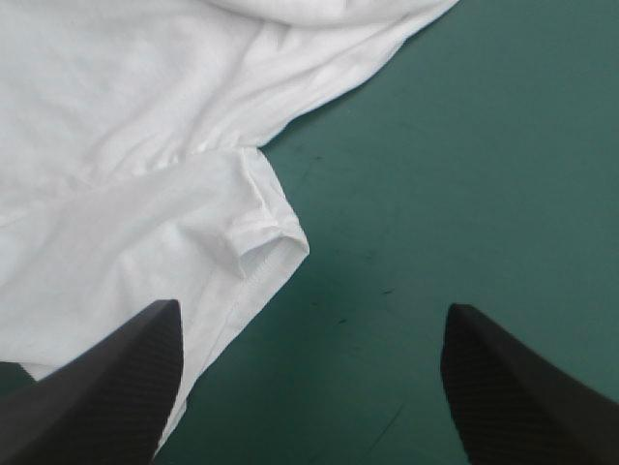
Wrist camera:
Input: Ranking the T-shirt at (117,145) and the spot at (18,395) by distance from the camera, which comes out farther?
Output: The T-shirt at (117,145).
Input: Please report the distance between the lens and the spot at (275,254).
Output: Approx. 276 mm.
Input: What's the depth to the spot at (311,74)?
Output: Approx. 287 mm.
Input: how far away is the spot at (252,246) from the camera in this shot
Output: Approx. 274 mm.
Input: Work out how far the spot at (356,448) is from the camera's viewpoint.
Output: Approx. 271 mm.
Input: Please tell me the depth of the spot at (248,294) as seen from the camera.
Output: Approx. 272 mm.
